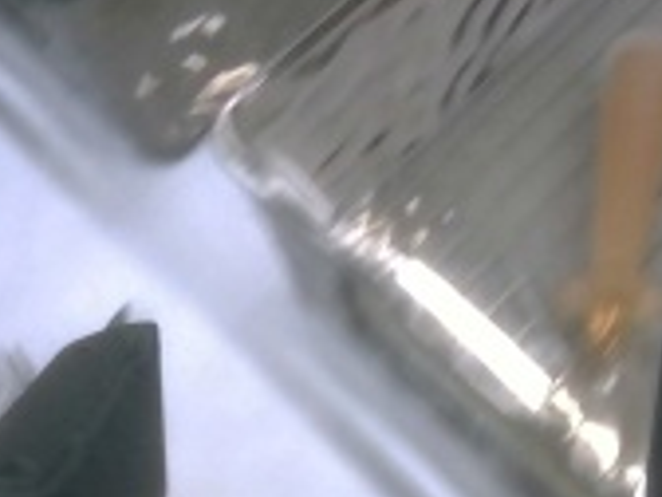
[INFO] the spot at pixel <92, 163> behind the spot at pixel <226, 408> (depth): 3.9 cm
[INFO] camera depth of the spot at pixel <68, 65>: 23.7 cm
[INFO] foreground pick, the spot at pixel <41, 293> vs the spot at pixel <112, 57>: the spot at pixel <112, 57>
[INFO] the spot at pixel <636, 132> distance from lens: 22.5 cm
[INFO] the spot at pixel <407, 175> camera distance: 24.8 cm
[INFO] true distance the spot at pixel <407, 175> to the spot at pixel <68, 65>: 9.8 cm
